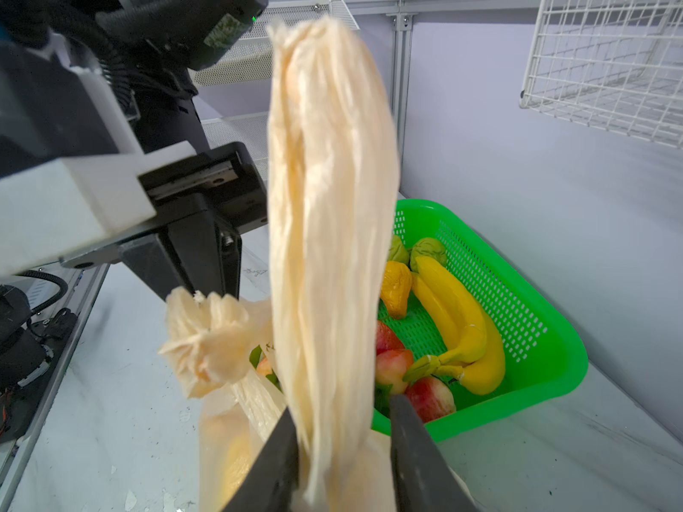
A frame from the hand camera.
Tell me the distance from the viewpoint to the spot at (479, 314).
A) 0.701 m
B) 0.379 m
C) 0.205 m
B) 0.379 m
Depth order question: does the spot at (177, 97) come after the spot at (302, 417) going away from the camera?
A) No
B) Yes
B) Yes
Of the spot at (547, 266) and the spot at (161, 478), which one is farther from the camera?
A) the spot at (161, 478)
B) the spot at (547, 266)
B) the spot at (547, 266)
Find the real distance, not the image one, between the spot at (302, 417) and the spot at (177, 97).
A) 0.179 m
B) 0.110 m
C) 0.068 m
A) 0.179 m
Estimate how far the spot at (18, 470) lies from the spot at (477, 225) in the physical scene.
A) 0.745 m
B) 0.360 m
A) 0.745 m
